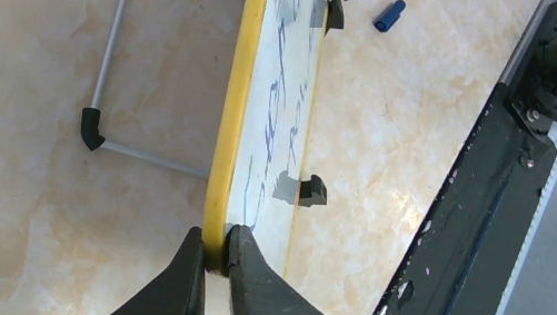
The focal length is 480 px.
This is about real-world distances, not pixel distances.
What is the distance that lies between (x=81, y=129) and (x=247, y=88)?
0.574 feet

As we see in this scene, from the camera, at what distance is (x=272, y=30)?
0.529 ft

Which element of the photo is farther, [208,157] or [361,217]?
[361,217]

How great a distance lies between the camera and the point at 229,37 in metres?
0.354

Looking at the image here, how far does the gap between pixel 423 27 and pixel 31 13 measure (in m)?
0.362

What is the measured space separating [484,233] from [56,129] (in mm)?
405

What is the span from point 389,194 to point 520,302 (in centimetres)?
20.0

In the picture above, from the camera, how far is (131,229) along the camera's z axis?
0.288 m

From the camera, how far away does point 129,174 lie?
0.293m

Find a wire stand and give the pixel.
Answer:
[112,47]

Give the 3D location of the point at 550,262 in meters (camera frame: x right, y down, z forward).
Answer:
(0.289, 0.113, 0.546)

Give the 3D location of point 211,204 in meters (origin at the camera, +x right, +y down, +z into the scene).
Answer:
(-0.018, 0.013, 0.127)

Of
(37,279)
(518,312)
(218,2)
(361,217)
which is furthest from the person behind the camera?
(518,312)

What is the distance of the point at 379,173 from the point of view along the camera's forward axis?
425 mm

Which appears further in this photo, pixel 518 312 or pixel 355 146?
pixel 518 312

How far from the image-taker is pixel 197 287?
105mm

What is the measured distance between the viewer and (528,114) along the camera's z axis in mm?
559

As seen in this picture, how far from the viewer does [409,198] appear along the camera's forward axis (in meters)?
0.442
